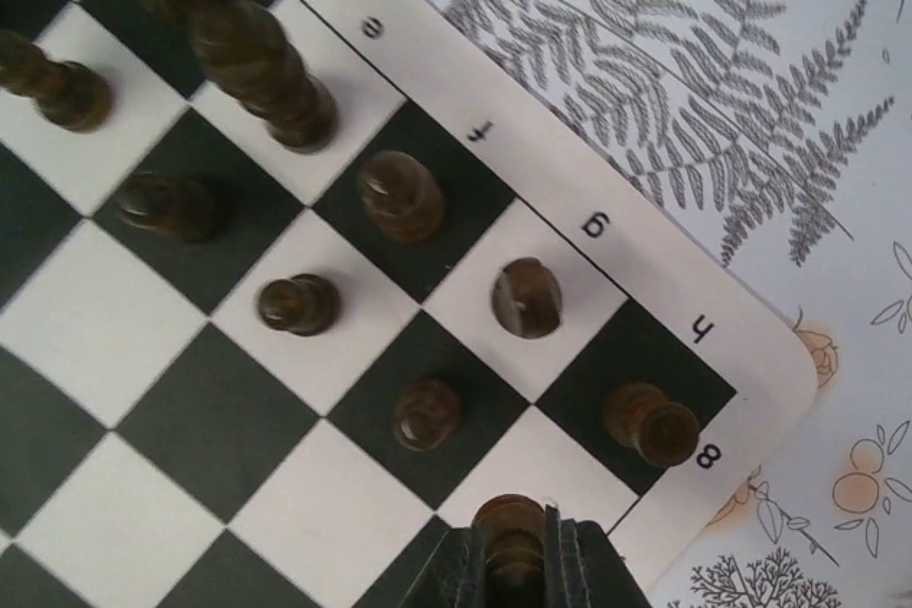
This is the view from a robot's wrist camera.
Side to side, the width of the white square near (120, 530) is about 4 cm.
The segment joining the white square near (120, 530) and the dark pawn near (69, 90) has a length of 10 cm.
